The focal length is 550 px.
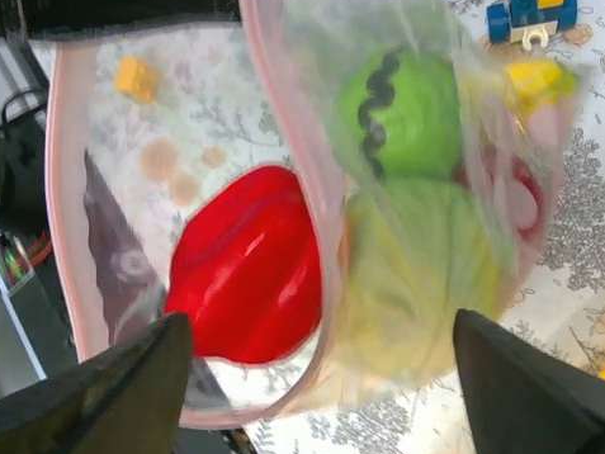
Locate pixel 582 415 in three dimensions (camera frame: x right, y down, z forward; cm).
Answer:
(3.9, 2.6, 7.4)

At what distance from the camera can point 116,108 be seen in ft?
1.735

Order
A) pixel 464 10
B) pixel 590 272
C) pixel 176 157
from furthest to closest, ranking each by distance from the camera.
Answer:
pixel 176 157 → pixel 464 10 → pixel 590 272

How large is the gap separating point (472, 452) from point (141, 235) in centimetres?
32.6

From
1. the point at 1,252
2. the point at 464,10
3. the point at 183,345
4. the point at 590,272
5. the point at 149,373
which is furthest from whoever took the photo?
the point at 1,252

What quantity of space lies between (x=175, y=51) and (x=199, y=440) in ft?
1.139

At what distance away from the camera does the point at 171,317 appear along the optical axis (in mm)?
134

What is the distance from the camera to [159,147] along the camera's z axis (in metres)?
0.506

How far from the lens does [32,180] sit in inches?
19.03

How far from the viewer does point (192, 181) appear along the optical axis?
0.488 meters

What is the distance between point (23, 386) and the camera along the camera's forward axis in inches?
19.81

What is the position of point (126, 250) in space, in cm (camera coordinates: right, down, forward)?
(-15.7, 2.1, 49.7)

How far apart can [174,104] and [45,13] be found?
1.182 ft

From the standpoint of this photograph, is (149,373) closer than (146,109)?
Yes

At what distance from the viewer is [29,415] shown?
0.253 feet

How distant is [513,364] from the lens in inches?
3.89

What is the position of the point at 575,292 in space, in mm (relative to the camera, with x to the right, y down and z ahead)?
(191, 46, 373)

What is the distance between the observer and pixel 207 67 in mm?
506

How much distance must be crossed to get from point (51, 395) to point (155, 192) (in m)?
0.425

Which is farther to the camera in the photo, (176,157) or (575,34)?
(176,157)

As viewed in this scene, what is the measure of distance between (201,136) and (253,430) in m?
0.255

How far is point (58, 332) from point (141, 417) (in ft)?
1.435

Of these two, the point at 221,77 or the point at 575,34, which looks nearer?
the point at 575,34
